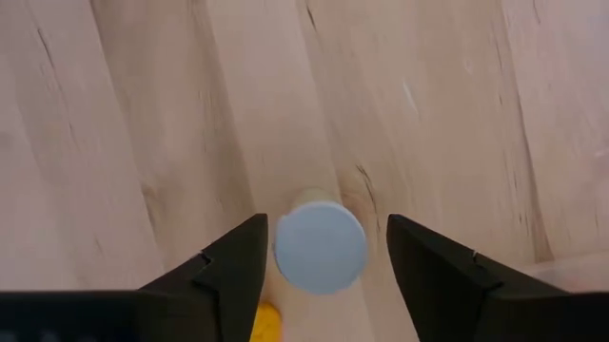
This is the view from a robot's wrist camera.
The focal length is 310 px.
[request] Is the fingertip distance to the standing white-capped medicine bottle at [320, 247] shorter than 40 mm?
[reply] Yes
